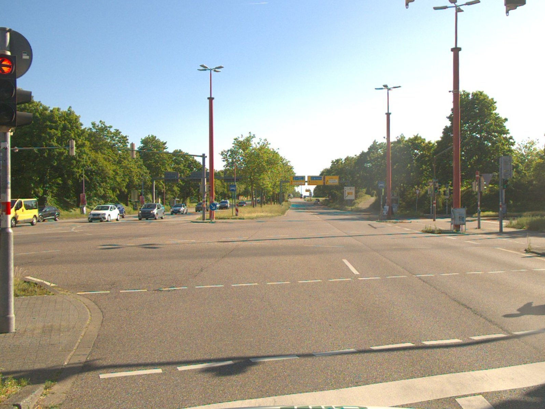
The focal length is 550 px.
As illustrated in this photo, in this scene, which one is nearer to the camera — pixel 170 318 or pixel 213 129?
pixel 170 318

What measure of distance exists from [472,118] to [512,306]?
2415 inches

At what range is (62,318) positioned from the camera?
7558mm

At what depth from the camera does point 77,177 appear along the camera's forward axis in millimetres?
72983

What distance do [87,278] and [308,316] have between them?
18.6 ft

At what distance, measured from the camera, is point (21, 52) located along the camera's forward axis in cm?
683

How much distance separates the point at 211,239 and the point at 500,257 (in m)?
11.8

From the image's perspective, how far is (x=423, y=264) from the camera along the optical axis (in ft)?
46.6

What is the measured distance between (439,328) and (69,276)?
8.18m

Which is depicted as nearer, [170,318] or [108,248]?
[170,318]

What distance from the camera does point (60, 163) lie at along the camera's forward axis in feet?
217

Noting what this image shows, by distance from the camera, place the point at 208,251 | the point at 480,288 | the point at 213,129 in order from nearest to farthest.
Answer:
1. the point at 480,288
2. the point at 208,251
3. the point at 213,129

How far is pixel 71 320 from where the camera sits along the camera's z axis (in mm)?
7563

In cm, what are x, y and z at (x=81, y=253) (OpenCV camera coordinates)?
(-579, 143, 1697)

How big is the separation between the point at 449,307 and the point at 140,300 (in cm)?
496

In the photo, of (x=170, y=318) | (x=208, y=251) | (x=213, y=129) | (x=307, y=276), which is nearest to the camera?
(x=170, y=318)

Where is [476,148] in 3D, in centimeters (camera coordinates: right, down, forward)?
(2314, -610, 6156)

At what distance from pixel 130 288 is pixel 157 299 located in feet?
5.08

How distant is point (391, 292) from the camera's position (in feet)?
32.3

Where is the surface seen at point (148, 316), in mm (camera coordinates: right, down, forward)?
(-1726, 1481, 7748)

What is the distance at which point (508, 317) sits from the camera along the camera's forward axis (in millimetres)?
7528

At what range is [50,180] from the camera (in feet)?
227

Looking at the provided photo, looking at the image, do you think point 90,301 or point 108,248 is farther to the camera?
point 108,248
